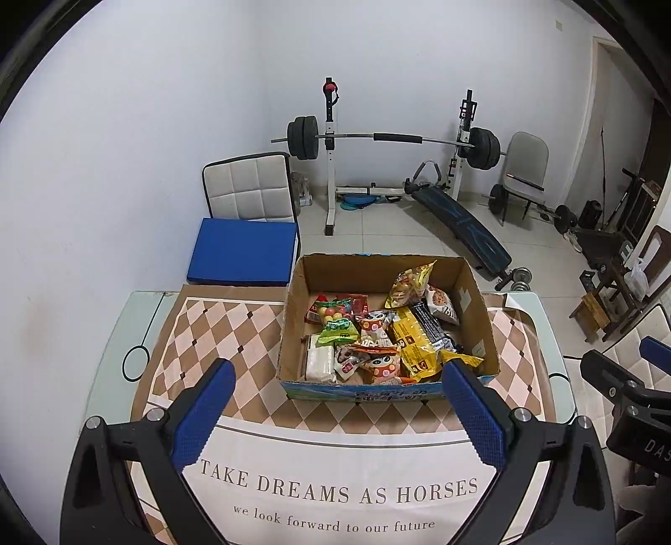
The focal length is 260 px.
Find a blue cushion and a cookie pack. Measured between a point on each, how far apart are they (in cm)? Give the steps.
Blue cushion: at (243, 252), depth ≈ 89.4 cm
Cookie pack: at (440, 308), depth ≈ 43.6 cm
Difference in the image plane ≈ 55.6 cm
Depth difference = 89.4 - 43.6 = 45.8 cm
Distance = √(difference in the image plane² + depth difference²) = √(55.6² + 45.8²) = 72.0 cm
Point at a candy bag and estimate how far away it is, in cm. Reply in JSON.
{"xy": [335, 319], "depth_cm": 42.9}
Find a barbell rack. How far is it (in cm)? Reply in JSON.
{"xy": [394, 138], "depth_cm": 139.8}
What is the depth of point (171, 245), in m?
0.719
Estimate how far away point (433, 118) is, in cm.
146.3
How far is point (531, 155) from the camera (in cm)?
139.7
